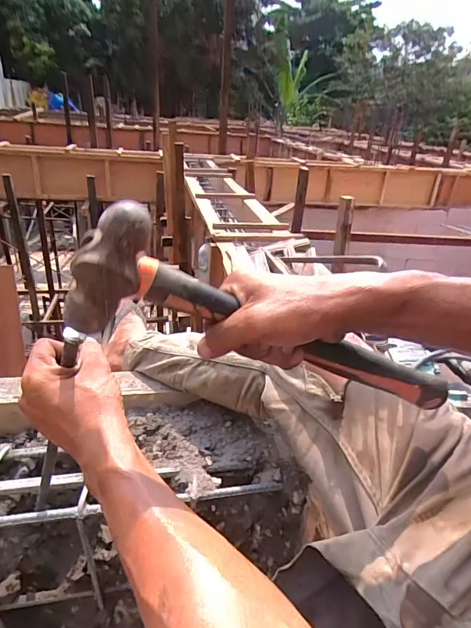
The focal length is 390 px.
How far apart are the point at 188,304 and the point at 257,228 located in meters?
1.265

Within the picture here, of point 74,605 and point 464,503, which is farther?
point 74,605

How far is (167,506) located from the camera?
27.7 cm

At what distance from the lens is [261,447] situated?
2.032 ft

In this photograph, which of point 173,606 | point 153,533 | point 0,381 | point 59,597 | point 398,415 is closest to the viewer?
point 173,606

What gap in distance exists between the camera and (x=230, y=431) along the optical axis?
65.4 cm

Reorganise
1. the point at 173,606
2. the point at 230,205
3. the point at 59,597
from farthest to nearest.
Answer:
1. the point at 230,205
2. the point at 59,597
3. the point at 173,606

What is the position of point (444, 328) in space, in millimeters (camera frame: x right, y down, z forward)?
(163, 11, 306)

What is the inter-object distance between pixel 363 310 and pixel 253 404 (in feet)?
1.066

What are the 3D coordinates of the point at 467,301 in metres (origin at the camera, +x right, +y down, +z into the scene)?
(0.179, -0.010, 0.302)

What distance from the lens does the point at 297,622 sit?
224 millimetres

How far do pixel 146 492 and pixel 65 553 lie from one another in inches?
18.89

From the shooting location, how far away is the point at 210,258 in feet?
5.202

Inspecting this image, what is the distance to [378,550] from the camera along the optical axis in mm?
351

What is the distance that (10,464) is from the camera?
2.029ft

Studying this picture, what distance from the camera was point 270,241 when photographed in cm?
143.9

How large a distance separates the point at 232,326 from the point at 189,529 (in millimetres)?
141

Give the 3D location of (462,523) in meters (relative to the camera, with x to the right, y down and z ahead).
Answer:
(0.210, 0.194, 0.364)

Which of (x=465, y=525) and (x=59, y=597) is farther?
(x=59, y=597)

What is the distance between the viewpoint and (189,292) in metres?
0.293

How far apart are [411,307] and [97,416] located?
10.60 inches

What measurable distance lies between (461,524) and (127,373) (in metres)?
0.542

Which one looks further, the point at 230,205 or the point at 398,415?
the point at 230,205
